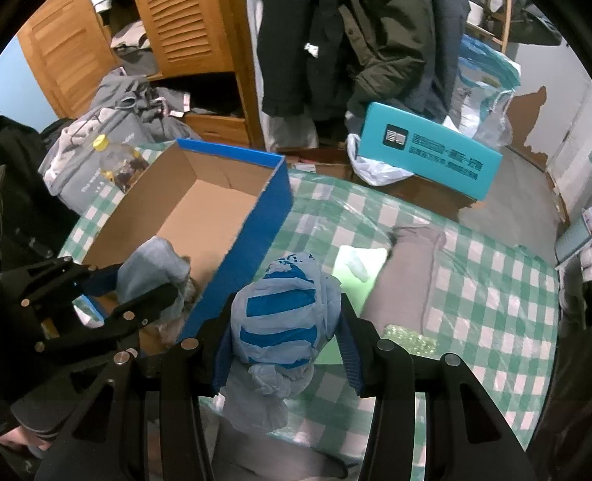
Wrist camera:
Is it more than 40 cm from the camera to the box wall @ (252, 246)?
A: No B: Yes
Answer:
A
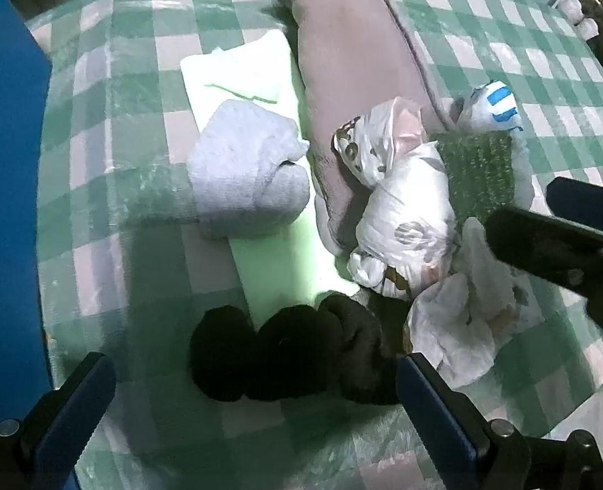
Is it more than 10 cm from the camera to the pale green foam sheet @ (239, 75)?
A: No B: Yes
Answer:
B
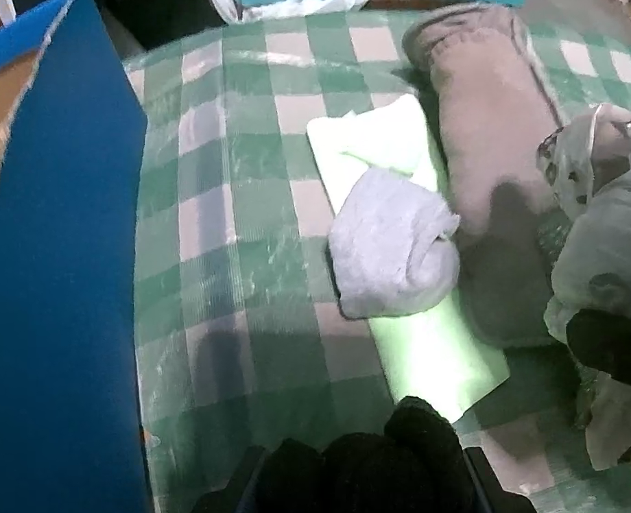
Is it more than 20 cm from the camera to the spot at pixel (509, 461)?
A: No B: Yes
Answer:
A
